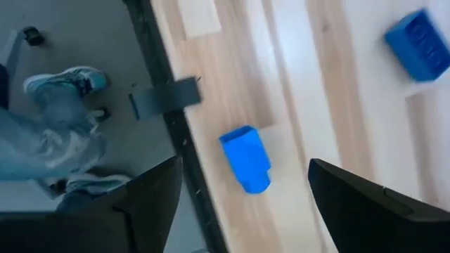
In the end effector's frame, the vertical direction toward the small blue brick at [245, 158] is down.
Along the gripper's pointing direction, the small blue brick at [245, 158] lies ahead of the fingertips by 76 millimetres.
